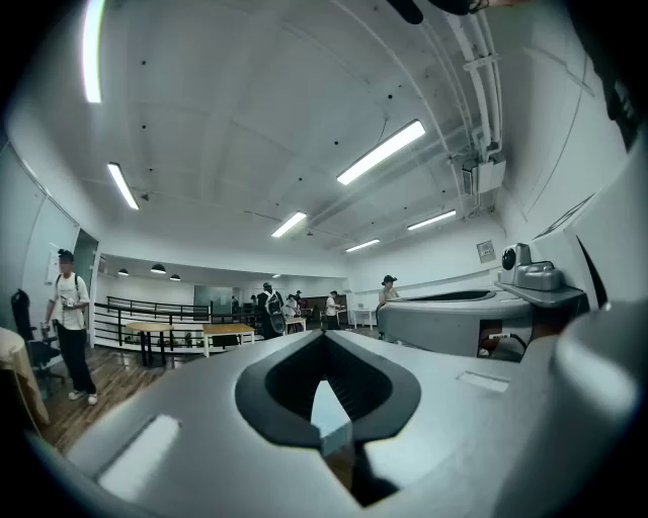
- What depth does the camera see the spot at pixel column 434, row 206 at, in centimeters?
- Somewhere near 342.4 centimeters.
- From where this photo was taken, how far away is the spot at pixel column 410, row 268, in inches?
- The camera is 182.1 inches from the spot at pixel column 410, row 268.
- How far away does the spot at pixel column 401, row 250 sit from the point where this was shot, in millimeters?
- Approximately 4912 millimeters.
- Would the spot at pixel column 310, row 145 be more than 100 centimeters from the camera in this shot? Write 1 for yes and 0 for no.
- 1
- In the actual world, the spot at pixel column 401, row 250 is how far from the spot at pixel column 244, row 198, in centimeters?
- Estimated: 497.9 centimeters.
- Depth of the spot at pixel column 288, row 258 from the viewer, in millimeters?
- Around 4928 millimeters.
